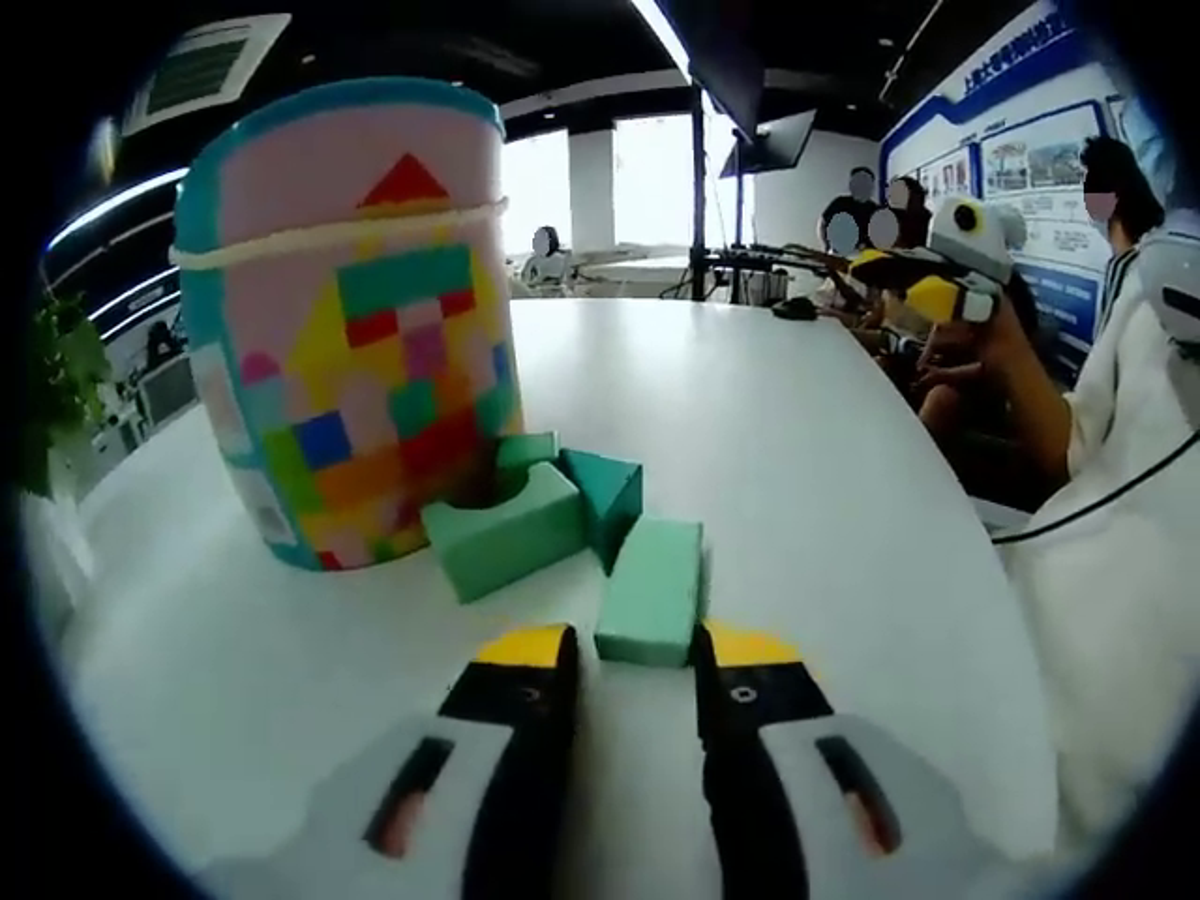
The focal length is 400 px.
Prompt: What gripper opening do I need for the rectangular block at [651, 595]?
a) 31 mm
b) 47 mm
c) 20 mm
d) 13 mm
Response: a

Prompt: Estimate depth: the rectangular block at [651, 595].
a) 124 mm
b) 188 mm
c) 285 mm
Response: a

